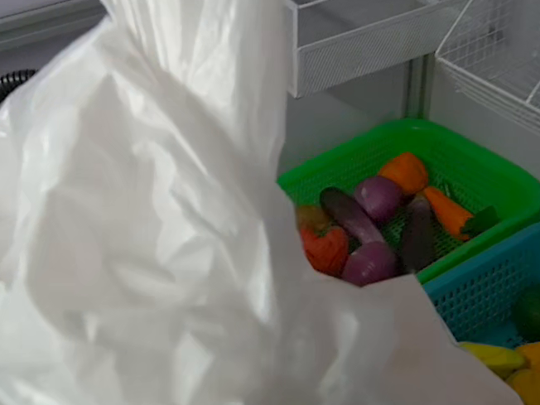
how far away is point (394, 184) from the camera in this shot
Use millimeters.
852

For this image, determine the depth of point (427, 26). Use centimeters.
64.5

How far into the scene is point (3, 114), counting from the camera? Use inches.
3.9

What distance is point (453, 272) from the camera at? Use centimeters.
64.7

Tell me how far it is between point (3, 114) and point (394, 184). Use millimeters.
788

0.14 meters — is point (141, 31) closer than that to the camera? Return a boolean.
true

